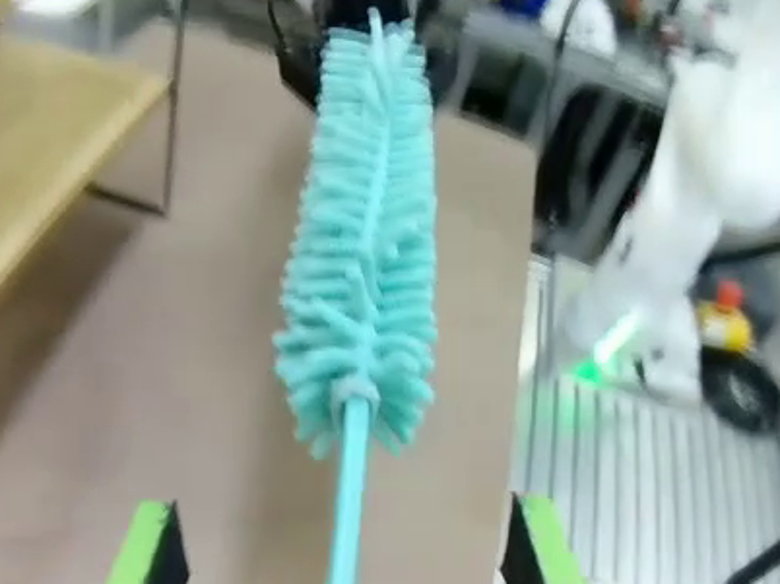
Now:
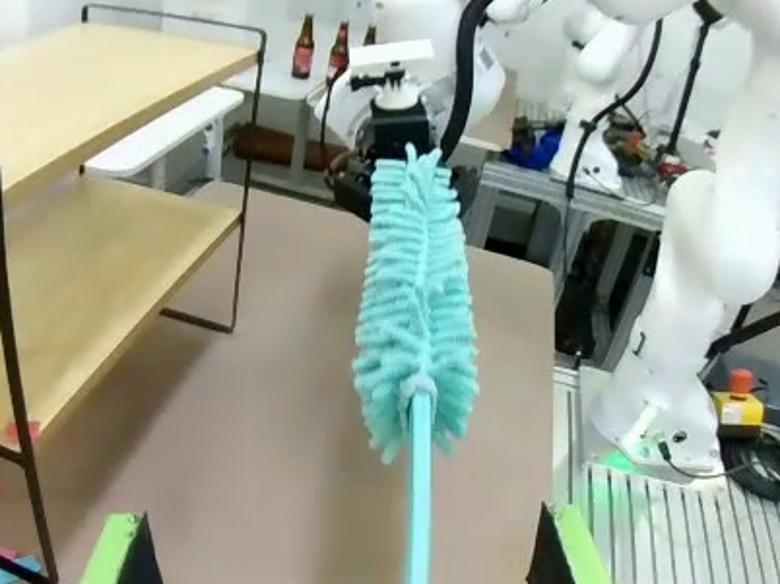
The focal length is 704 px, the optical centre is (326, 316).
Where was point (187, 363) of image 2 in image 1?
[110, 257]
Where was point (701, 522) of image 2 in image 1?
[670, 451]
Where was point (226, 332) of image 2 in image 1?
[158, 215]
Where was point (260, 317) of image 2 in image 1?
[200, 194]
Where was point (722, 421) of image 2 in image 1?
[705, 343]
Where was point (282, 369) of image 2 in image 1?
[221, 262]
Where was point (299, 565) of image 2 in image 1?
[225, 513]
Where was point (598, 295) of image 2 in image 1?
[579, 158]
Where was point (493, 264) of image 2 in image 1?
[470, 142]
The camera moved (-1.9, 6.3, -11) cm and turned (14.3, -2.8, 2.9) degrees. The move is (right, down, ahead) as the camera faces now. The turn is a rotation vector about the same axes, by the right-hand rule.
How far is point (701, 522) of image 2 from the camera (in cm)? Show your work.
Match in image 1: (670, 451)
Lens distortion: too large to triangulate
Depth ≈ 86.8 cm
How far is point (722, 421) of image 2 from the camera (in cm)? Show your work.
Match in image 1: (705, 343)
Lens distortion: too large to triangulate
Depth ≈ 97.7 cm
